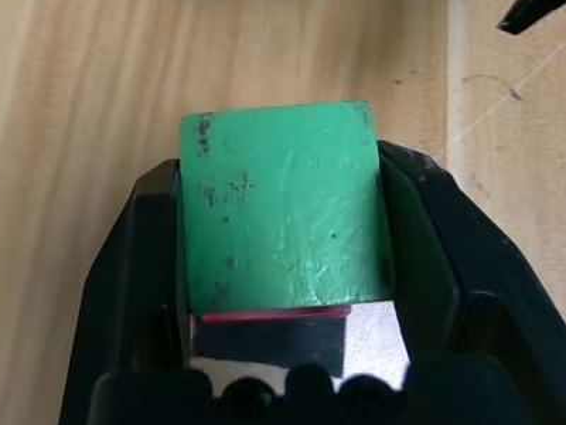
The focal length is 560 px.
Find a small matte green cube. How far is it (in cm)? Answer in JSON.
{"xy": [286, 231], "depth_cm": 11.4}
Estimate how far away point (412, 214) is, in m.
0.101
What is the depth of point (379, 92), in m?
0.215
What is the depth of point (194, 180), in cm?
12.0
